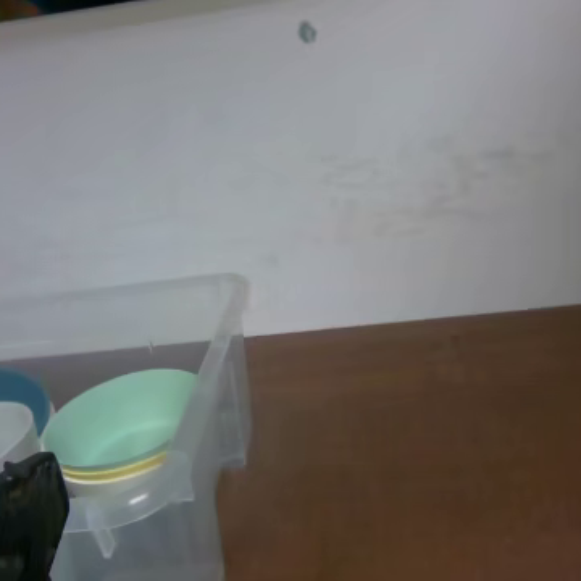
Prompt: Give the along-axis distance from the fingertip plane to the green bowl at (112, 428).
A: 183mm
B: 272mm
Response: B

Prompt: Compute the depth of the container at (75, 338) in camera coordinates.
A: 700mm
B: 310mm
C: 466mm
D: 1051mm
Response: C

Prompt: The container at (75, 338) sideways from the fingers: how far?
A: 218mm left
B: 218mm right
Response: A

